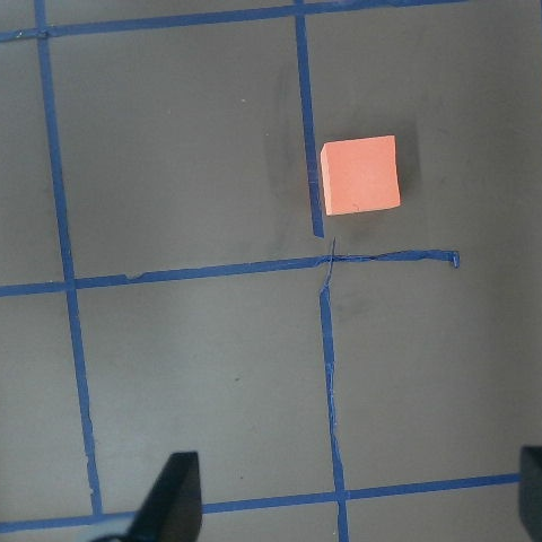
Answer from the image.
The orange block has a width of 0.06 meters.
